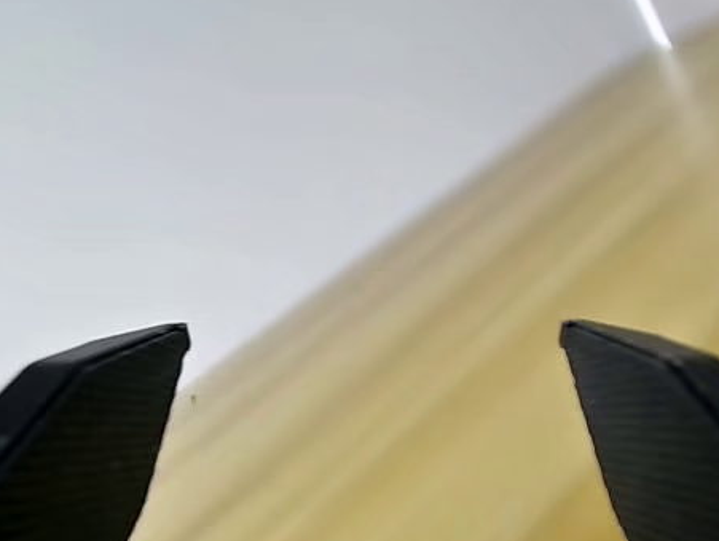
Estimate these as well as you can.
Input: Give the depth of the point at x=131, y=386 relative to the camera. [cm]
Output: 7.8 centimeters
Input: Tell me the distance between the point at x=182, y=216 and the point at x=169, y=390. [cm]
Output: 54.5 centimeters
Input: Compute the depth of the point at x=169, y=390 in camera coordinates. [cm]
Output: 9.2 centimeters
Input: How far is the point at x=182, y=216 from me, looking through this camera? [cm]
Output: 59.7 centimeters
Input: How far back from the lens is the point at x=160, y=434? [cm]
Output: 8.8 centimeters
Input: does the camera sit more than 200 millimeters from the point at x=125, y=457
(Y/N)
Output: N
